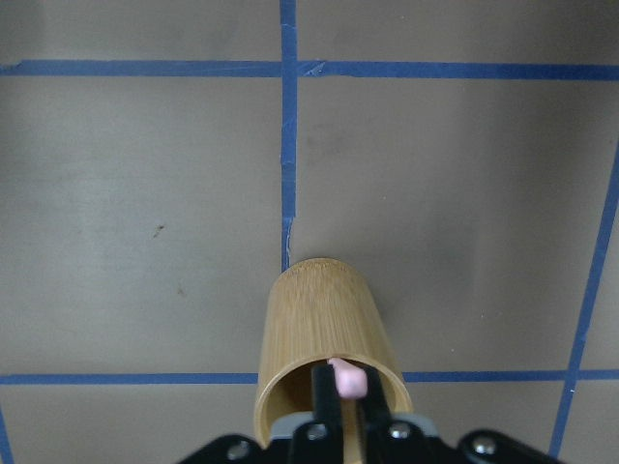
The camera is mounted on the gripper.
Tell me the distance from the viewpoint to the spot at pixel (73, 85).
A) 29.4 centimeters
B) 45.1 centimeters
A
How much distance lies between the spot at pixel (414, 293) and the spot at pixel (392, 252), point to point?
A) 12.3 centimeters
B) 3.9 centimeters
C) 6.9 centimeters
B
Is it the case that the spot at pixel (86, 417) lies farther from the camera than the spot at pixel (352, 172)?
A) No
B) Yes
B
How much distance separates the camera from the spot at pixel (382, 275)?
A) 15.6 centimeters
B) 75.6 centimeters
C) 34.4 centimeters
C
What's the distance from my viewpoint to the spot at pixel (414, 293)?
A) 34.9 centimeters
B) 20.6 centimeters
A
